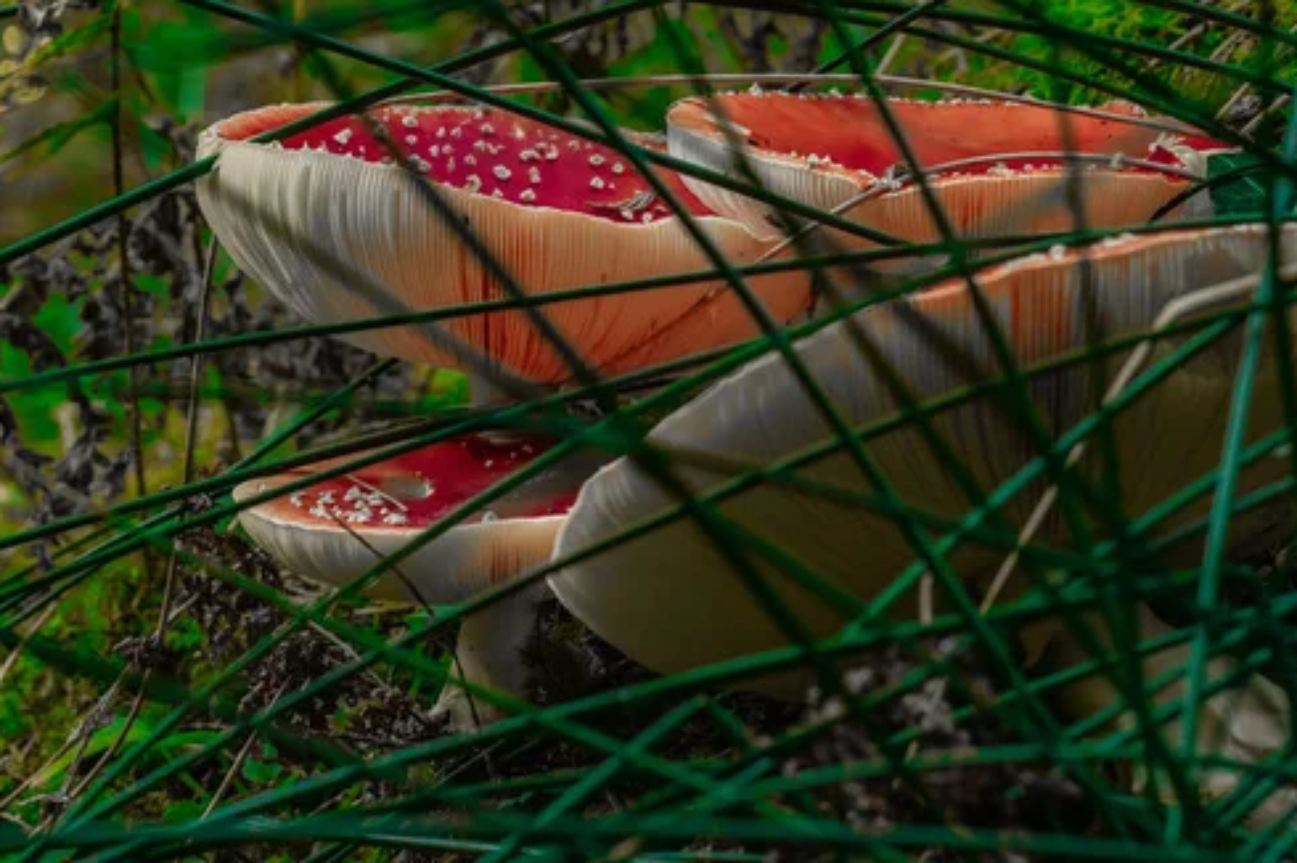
Input: Need depth of the upturned mushroom cap located at (988, 440) from the camera. (in inches) Just the number.
Output: 15.5
Input: Tell me how far into the scene the red mushroom cap located at (506, 207) sits, measured from the camera. (in inches) Just the number.
Output: 19.6
Input: Give me a length estimate for the red mushroom cap located at (506, 207). (in inches) Just the number.
Output: 5.0
